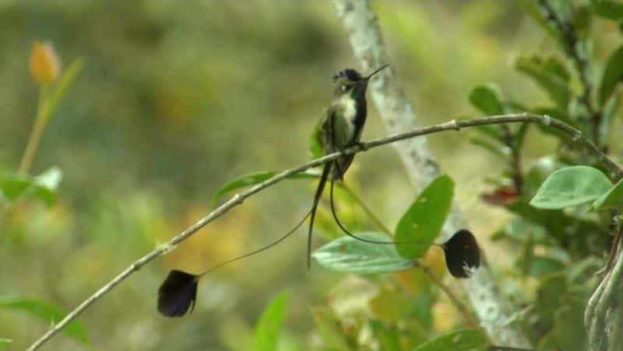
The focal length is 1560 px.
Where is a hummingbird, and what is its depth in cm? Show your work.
Pixel: (332, 140)
Endpoints: (157, 303), (388, 65)
Size in the image = √((388 − 157)² + (303 − 65)²) = 332 px
Actual size ≈ 15.7 cm
Depth = focal length × actual size / size in the image = 1560 × 15.7 / 332 = 73.8 cm
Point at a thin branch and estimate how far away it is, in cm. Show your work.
Pixel: (420, 264)
Endpoints: (342, 182), (477, 326)
Size in the image = √((477 − 342)² + (326 − 182)²) = 197 px
Actual size ≈ 9.9 cm
Depth = focal length × actual size / size in the image = 1560 × 9.9 / 197 = 78.4 cm
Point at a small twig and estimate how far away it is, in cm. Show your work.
Pixel: (35, 132)
Endpoints: (24, 174), (47, 86)
Size in the image = √((47 − 24)² + (174 − 86)²) = 91 px
Actual size ≈ 5.4 cm
Depth = focal length × actual size / size in the image = 1560 × 5.4 / 91 = 92.6 cm
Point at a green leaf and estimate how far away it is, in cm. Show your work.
Pixel: (258, 179)
Endpoints: (212, 196), (318, 170)
Size in the image = √((318 − 212)² + (196 − 170)²) = 109 px
Actual size ≈ 5.2 cm
Depth = focal length × actual size / size in the image = 1560 × 5.2 / 109 = 74.4 cm
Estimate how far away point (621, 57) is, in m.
0.83
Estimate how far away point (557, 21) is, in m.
0.87
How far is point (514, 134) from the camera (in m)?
0.87
